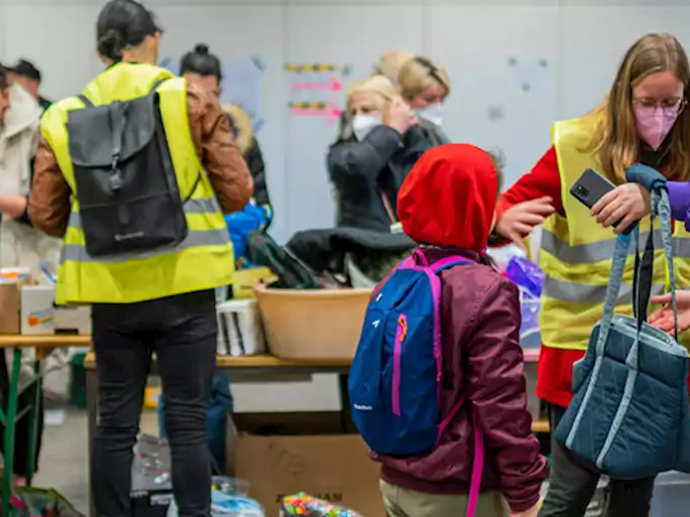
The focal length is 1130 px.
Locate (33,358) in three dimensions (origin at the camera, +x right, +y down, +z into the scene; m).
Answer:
(-1.16, 0.37, 4.28)

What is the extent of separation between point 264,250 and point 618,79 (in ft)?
4.58

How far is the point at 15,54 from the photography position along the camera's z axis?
6.45m

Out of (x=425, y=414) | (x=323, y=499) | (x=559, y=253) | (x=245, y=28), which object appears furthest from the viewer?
(x=245, y=28)

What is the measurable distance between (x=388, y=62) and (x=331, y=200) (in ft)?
6.31

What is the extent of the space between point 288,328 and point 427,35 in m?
3.53

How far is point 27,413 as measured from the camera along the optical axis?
160 inches

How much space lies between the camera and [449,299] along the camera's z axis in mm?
2136

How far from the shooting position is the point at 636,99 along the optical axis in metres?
2.40

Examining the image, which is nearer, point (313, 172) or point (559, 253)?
point (559, 253)

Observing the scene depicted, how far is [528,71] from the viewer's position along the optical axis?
6545 millimetres

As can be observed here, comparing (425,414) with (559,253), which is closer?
(425,414)

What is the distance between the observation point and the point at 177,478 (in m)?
3.11

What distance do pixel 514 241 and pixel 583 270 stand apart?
0.73ft

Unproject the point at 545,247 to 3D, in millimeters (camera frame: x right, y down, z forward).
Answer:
(463, -26, 2591)

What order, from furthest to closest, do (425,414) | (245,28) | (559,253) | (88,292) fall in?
(245,28)
(88,292)
(559,253)
(425,414)

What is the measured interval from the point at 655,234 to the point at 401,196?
2.15ft

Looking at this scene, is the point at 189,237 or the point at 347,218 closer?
the point at 189,237

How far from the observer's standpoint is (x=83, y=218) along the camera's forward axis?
2.98 metres

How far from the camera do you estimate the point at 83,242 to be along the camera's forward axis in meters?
3.04

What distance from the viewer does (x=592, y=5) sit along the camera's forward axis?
6.48 meters

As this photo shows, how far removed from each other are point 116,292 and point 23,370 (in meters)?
1.37

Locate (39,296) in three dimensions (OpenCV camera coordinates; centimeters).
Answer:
(-97, 12, 365)
